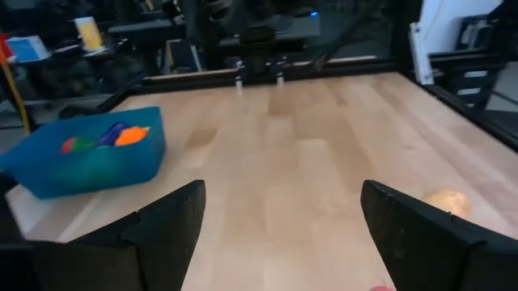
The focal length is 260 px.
left shift needed to align gripper with the blue tupperware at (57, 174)?
A) Yes
B) No
Answer: A
If the end effector travels 9 centimeters straight along where it's pointed, does it stop short of the blue tupperware?
A) Yes
B) No
Answer: A
